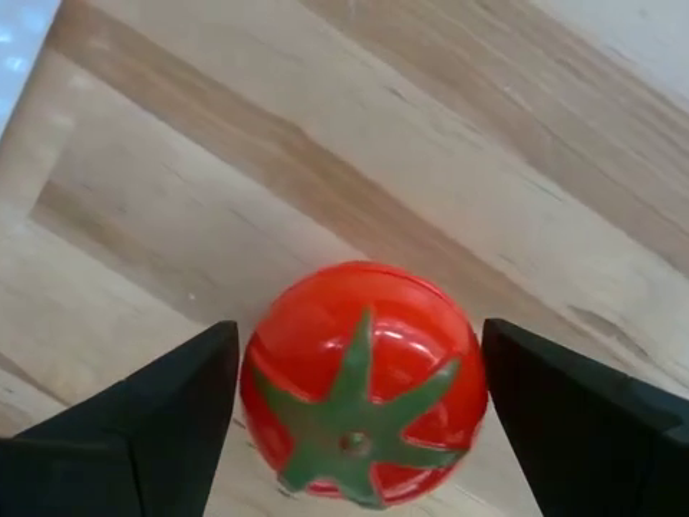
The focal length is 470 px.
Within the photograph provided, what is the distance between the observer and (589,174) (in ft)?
0.421

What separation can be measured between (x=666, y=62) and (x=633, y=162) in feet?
0.085

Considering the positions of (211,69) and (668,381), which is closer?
(211,69)

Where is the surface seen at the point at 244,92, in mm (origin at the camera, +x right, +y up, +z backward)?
(-26, 44, -122)

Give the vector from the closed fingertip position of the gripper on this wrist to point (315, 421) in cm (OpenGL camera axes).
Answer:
(-1.1, -1.2, 2.2)

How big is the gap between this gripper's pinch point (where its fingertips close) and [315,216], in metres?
0.039

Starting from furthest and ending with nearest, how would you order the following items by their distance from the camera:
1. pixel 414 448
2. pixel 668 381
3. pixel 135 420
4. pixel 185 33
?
pixel 668 381 > pixel 185 33 > pixel 414 448 > pixel 135 420

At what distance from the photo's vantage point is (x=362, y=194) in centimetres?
12.8

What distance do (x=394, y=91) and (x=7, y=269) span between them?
0.120 meters

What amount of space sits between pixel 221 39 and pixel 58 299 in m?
0.087

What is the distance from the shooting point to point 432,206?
5.08 inches

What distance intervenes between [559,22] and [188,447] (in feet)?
0.425

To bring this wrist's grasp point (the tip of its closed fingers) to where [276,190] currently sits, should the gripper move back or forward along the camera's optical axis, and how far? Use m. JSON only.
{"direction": "forward", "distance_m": 0.018}

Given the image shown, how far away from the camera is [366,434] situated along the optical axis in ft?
0.288

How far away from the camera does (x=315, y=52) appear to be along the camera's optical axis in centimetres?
12.0

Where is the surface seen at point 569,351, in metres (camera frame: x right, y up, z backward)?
(0.041, -0.017, -0.088)

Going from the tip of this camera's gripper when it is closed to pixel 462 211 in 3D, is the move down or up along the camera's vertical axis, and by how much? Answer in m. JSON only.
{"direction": "up", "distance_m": 0.032}

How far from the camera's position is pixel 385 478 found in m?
0.091

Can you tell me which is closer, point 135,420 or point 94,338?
point 135,420

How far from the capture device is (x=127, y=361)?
13.6cm

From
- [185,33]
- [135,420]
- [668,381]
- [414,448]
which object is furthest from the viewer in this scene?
[668,381]

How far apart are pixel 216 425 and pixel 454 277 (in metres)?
0.076

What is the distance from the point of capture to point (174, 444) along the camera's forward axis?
70 mm

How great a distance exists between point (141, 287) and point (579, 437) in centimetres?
11.3

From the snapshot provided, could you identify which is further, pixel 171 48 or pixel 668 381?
pixel 668 381

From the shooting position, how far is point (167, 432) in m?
0.067

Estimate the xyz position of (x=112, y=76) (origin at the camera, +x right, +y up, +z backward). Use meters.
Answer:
(-0.062, 0.048, -0.120)
